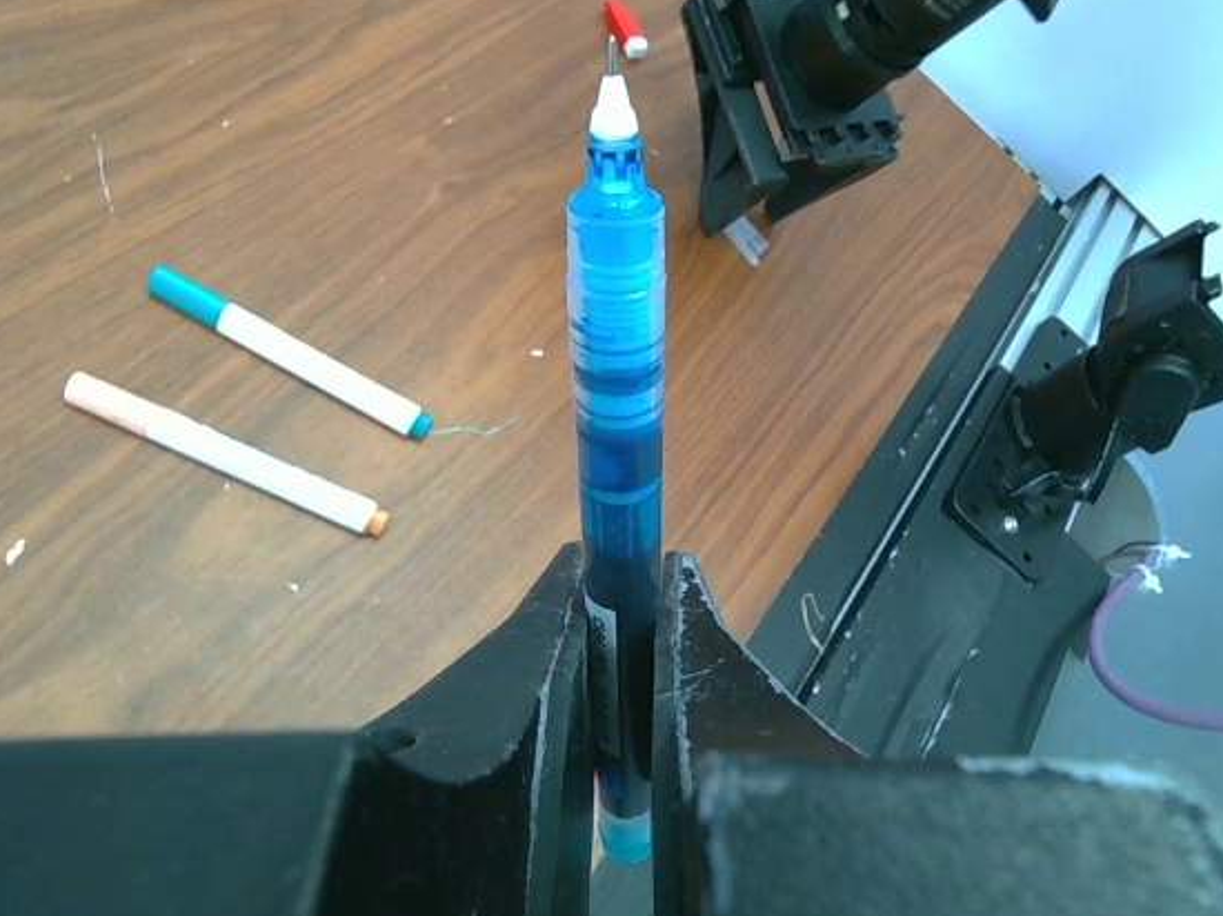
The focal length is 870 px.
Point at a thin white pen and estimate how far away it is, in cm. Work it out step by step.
Position in the image: (110, 403)
Endpoints: (66, 383), (385, 525)
Size in pixels = √((385 − 66)² + (525 − 383)²) = 349 px
Real size ≈ 12.3 cm
Depth = focal length × real size ÷ size in pixels = 870 × 12.3 ÷ 349 = 30.7 cm
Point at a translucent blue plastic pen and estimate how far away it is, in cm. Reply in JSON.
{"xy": [612, 214], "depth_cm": 8.2}
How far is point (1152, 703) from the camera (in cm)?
47.1
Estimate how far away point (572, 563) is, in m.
0.125
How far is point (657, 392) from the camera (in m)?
0.095
